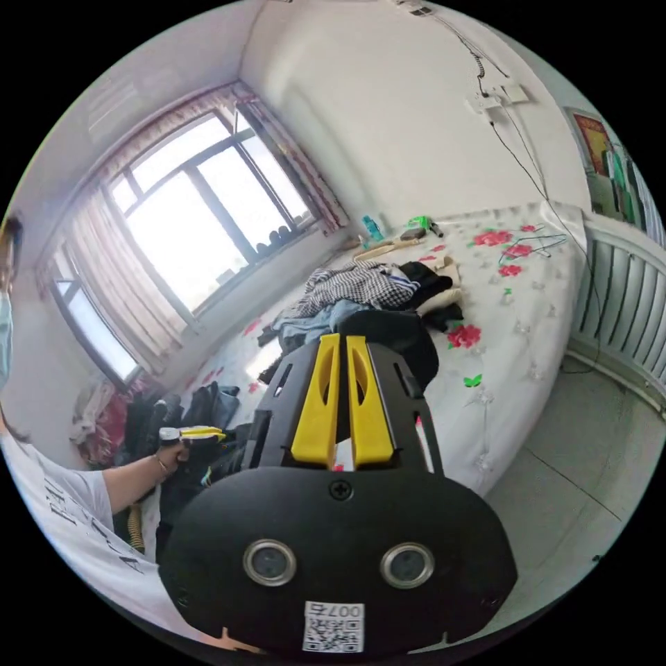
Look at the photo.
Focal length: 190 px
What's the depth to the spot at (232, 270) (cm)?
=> 190.5 centimeters
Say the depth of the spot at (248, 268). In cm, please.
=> 192.0 centimeters
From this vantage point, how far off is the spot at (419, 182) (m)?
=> 1.015 meters
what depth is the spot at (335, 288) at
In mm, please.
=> 705 millimeters
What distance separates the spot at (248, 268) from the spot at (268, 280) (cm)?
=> 27.1 centimeters
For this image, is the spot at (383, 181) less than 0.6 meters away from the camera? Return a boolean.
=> false
